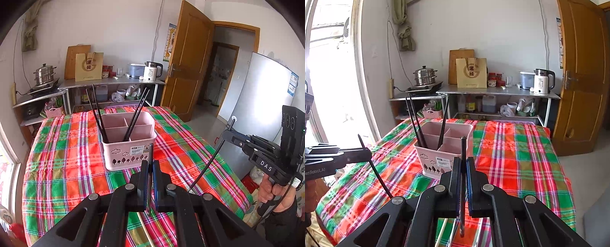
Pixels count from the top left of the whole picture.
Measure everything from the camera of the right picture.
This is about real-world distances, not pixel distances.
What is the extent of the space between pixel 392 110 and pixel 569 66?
1986 millimetres

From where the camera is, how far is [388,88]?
1.447 meters

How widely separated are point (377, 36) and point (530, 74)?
5.629 feet

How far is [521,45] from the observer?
1.257 m

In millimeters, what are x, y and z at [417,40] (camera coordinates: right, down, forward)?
(-557, -1138, 1549)

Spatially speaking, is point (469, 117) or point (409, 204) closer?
point (409, 204)

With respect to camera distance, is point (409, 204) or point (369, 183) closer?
point (409, 204)

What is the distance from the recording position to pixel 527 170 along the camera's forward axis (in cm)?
35.6

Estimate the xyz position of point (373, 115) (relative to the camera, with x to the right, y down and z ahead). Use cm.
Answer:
(-93.5, -9.6, 130.9)

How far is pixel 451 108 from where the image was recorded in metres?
1.455

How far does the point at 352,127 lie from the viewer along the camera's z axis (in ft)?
8.247

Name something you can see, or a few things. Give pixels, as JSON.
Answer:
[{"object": "window", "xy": [328, 67]}]

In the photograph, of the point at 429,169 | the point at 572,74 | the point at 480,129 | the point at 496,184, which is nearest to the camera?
the point at 496,184

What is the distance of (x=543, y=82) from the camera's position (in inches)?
38.57

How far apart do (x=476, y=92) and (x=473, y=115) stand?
0.512m

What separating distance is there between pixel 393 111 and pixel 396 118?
10.3 centimetres

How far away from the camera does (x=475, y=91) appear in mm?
1259

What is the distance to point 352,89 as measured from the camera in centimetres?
120.1
